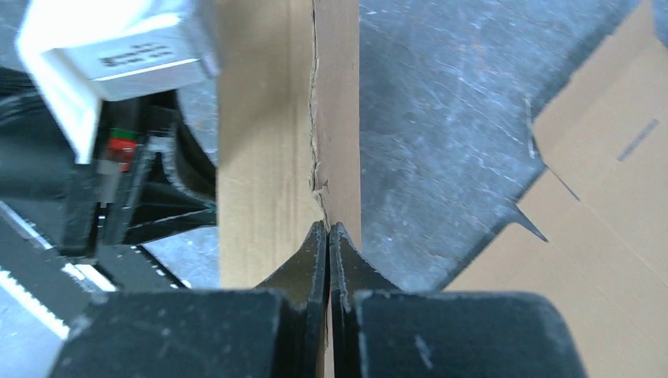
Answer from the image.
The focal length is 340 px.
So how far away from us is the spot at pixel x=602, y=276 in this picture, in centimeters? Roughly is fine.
The depth is 38 cm.

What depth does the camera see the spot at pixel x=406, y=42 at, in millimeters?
Around 356 mm.

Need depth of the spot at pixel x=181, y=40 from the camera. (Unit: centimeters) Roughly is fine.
The spot at pixel x=181, y=40 sits about 10 cm away.

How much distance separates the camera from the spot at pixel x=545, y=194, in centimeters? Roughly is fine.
I'd say 37 cm.

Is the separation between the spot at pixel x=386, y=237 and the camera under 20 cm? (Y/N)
N

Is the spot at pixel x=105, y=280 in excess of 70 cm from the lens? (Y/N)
N

